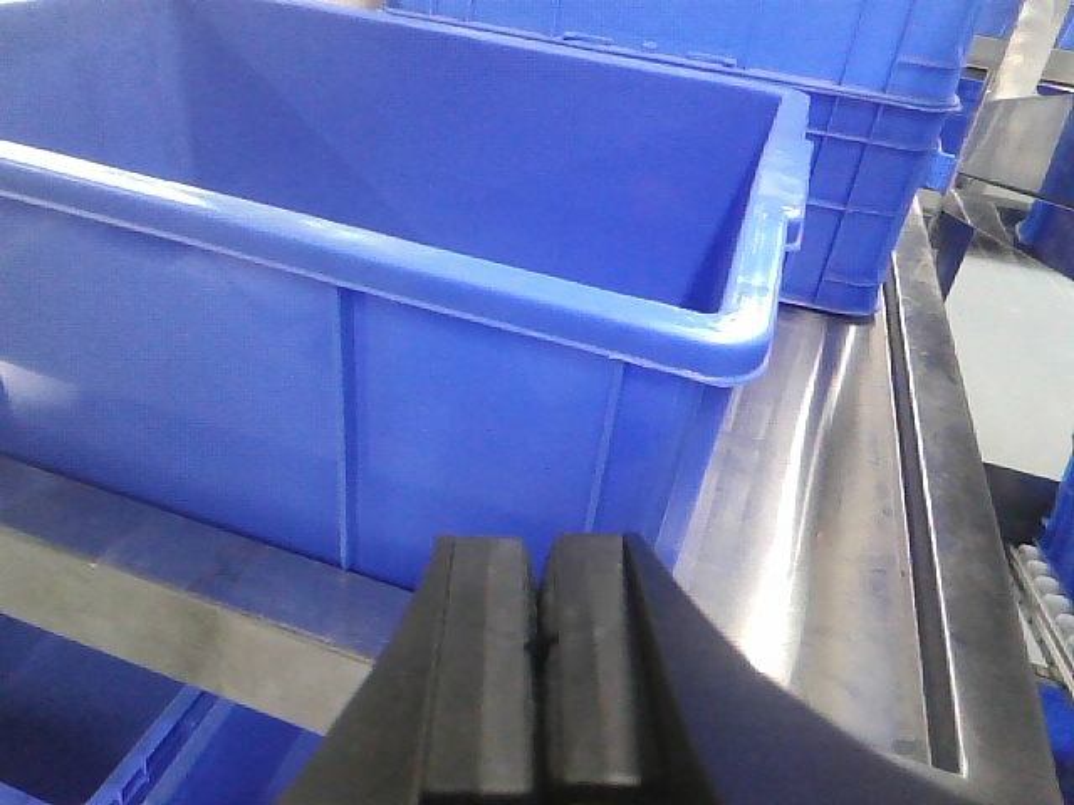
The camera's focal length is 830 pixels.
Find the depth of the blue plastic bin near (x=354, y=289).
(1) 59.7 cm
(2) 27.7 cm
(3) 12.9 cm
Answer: 2
